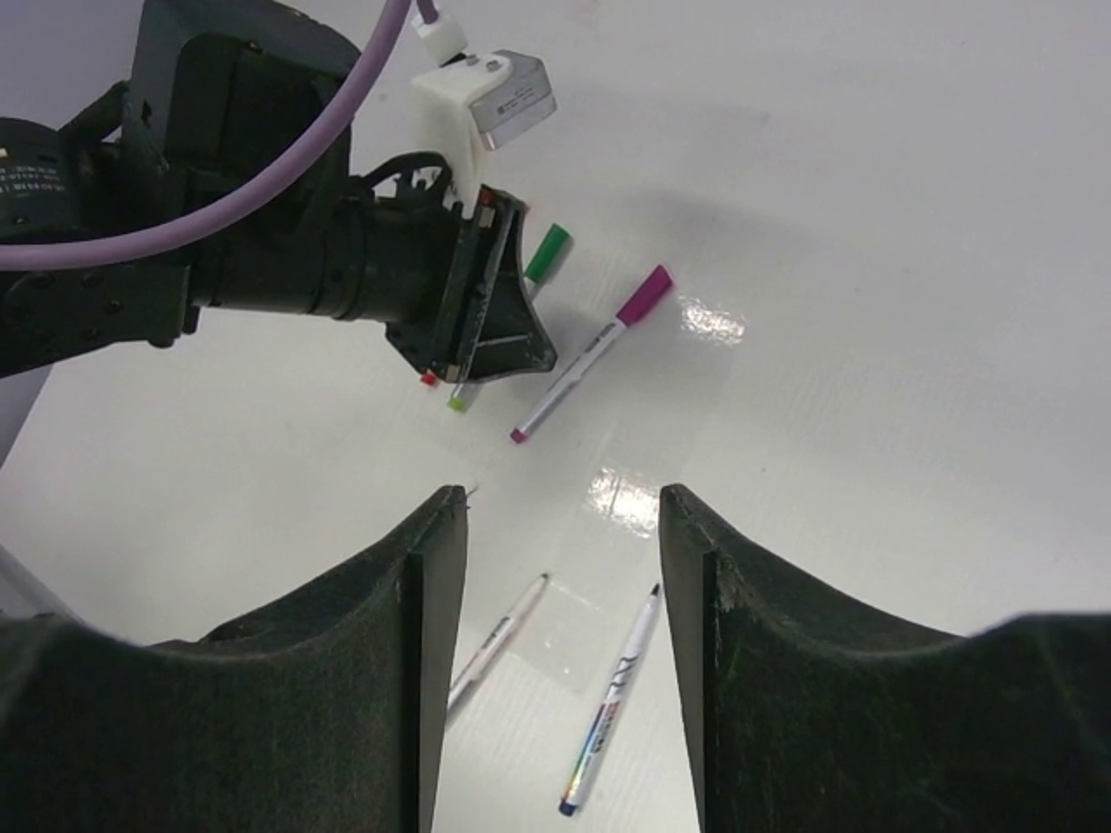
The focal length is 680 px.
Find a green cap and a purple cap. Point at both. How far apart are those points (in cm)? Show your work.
Green cap: pixel (558, 238), depth ≈ 45.0 cm
Purple cap: pixel (653, 287), depth ≈ 41.7 cm
Offset in the image plane ≈ 7.0 cm
Depth offset = 45.0 - 41.7 = 3.3 cm
Total distance = √(offset in the image plane² + depth offset²) = √(7.0² + 3.3²) = 7.7 cm
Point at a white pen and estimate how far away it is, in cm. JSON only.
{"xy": [473, 672], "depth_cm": 40.8}
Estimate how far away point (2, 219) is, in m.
0.210
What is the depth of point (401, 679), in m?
0.090
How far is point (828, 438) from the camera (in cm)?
36.8
